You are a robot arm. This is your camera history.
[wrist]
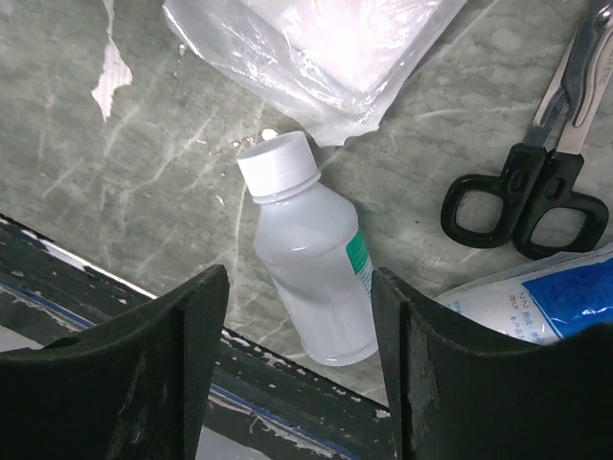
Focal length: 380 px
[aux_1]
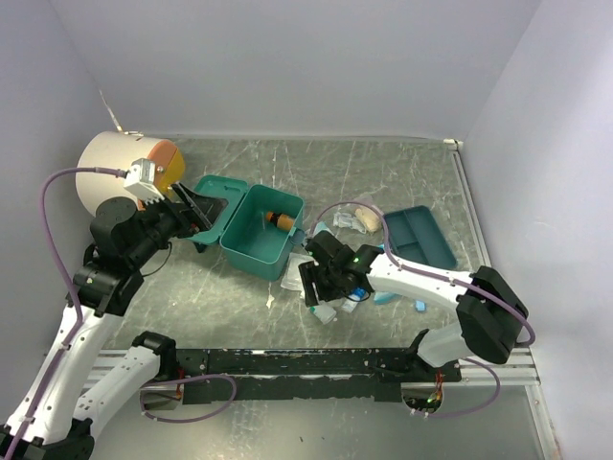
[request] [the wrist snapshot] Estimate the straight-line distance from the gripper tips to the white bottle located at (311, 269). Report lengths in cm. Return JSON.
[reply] {"result_cm": 0.3}
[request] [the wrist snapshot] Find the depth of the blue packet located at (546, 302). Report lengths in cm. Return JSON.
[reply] {"result_cm": 14.7}
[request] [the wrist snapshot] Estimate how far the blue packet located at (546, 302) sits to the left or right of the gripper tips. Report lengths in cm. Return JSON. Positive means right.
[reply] {"right_cm": 9.5}
